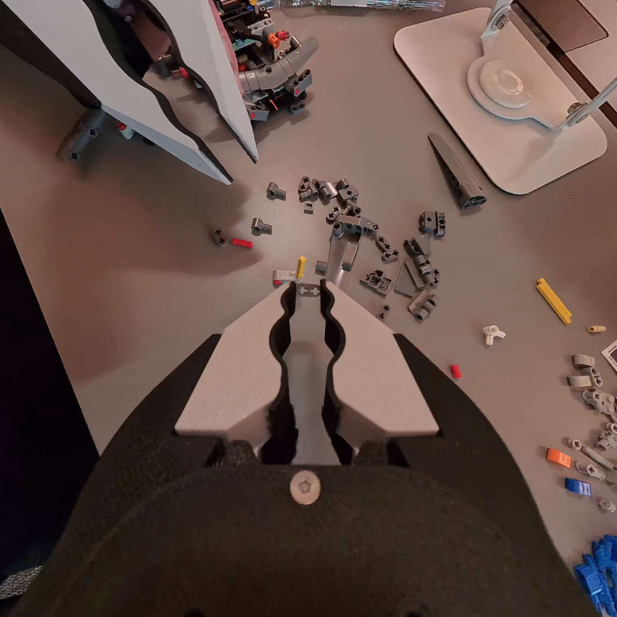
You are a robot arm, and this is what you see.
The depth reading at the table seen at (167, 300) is 18.9 centimeters.
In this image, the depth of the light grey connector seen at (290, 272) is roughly 19.8 centimeters.
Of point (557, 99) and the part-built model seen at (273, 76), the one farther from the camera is point (557, 99).
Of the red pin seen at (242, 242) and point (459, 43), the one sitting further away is point (459, 43).
